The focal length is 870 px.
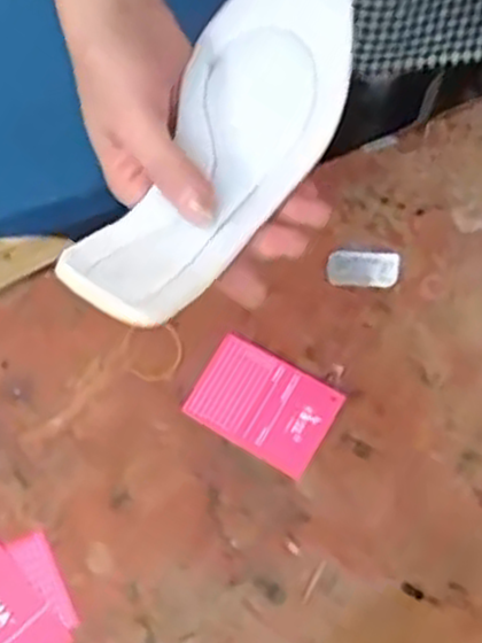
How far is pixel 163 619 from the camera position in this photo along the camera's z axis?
44.9 centimetres

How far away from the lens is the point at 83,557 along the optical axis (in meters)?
0.457

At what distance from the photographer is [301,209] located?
40.5 centimetres

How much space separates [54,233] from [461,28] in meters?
0.376

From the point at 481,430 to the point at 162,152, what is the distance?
236mm

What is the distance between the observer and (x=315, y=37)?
1.372 ft

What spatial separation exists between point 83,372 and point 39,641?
0.145m

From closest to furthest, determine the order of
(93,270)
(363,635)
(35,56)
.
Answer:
(93,270)
(363,635)
(35,56)

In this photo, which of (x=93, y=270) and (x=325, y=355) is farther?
(x=325, y=355)

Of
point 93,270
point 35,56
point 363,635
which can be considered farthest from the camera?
point 35,56

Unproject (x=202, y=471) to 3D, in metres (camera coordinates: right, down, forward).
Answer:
(-0.021, 0.082, 0.473)

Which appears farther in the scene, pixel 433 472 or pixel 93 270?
pixel 433 472

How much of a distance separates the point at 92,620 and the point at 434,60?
1.782 feet

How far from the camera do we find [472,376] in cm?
49.4

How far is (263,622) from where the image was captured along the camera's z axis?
0.451 meters

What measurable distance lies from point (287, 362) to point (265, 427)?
3.9cm

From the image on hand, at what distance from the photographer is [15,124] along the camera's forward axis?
747 mm

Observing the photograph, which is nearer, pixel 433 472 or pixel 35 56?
pixel 433 472

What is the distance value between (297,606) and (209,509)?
67 mm

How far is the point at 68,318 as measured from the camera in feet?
1.624

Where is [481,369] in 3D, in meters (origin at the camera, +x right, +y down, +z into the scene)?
(0.134, 0.027, 0.495)

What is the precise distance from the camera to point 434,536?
0.462 meters

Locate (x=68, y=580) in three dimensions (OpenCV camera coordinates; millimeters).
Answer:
(-92, 137, 453)
